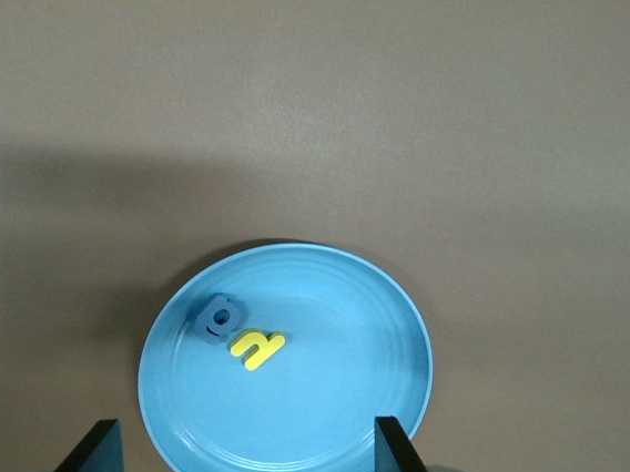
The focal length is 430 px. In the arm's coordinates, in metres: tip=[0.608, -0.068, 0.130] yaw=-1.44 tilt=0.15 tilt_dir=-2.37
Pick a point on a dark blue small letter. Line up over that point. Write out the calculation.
Dark blue small letter: pixel (217, 317)
Spot straight below the gripper: (242, 314)
Error right in the image: about -0.015 m
Error up in the image: about -0.002 m
Image right, in the arm's axes = (cos(yaw), sin(yaw)) = (cos(-1.44), sin(-1.44)) = (0.130, -0.991)
Image up, in the arm's axes = (-sin(yaw), cos(yaw)) = (0.991, 0.130)
Move = error right * image right + error up * image up = -0.015 * (0.130, -0.991) + (-0.002) * (0.991, 0.130) = (-0.004, 0.015) m
New position = tip + move = (0.608, -0.068) + (-0.004, 0.015) = (0.604, -0.053) m
Length of the move = sqrt((-0.004)^2 + 0.015^2) = 0.016 m
Lined up already (within 0.02 m)? 0.016 < 0.02, so yes
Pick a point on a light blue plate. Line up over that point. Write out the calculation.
Light blue plate: pixel (364, 367)
Spot straight below the gripper: (242, 314)
Error right in the image: about 0.087 m
Error up in the image: about -0.047 m
Image right, in the arm's axes = (cos(yaw), sin(yaw)) = (cos(-1.44), sin(-1.44)) = (0.130, -0.991)
Image up, in the arm's axes = (-sin(yaw), cos(yaw)) = (0.991, 0.130)
Move = error right * image right + error up * image up = 0.087 * (0.130, -0.991) + (-0.047) * (0.991, 0.130) = (-0.035, -0.092) m
New position = tip + move = (0.608, -0.068) + (-0.035, -0.092) = (0.573, -0.160) m
Length of the move = sqrt((-0.035)^2 + (-0.092)^2) = 0.098 m
Lined up already (within 0.02 m)? 0.098 >= 0.02, so no
